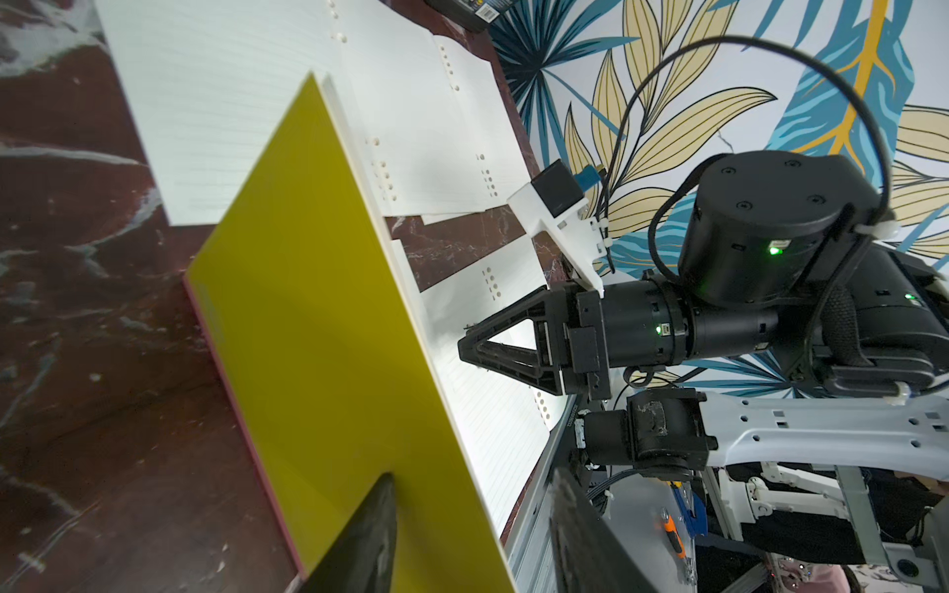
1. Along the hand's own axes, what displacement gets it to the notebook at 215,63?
15.5 centimetres left; 11.5 centimetres up; 17.4 centimetres forward
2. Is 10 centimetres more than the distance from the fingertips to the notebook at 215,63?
no
